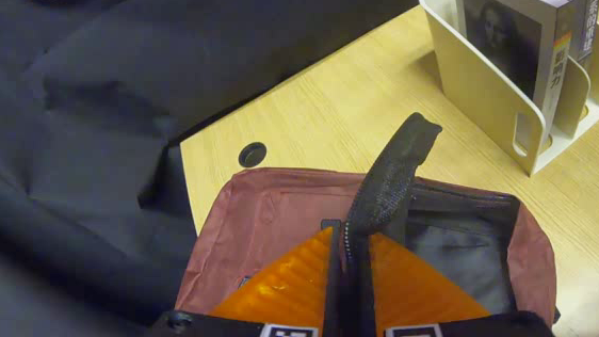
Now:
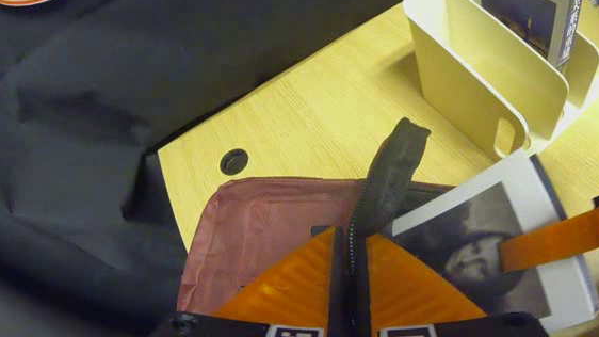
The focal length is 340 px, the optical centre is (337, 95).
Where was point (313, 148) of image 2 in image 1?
[332, 143]
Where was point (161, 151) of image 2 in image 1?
[183, 144]
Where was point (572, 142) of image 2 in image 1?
[596, 141]
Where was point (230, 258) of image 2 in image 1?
[238, 247]
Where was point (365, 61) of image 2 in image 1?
[387, 57]
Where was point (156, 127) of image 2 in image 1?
[178, 119]
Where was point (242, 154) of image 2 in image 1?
[261, 147]
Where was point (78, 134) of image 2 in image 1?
[101, 124]
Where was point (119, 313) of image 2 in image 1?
[128, 299]
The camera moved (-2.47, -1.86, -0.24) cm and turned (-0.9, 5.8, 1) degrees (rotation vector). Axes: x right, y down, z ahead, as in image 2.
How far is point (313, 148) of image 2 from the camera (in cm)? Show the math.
In image 1: (332, 143)
Lens distortion: too large to triangulate
Depth by eye ≈ 55.0 cm
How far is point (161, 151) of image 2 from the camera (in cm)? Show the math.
In image 1: (183, 144)
Lens distortion: too large to triangulate
Depth by eye ≈ 63.1 cm
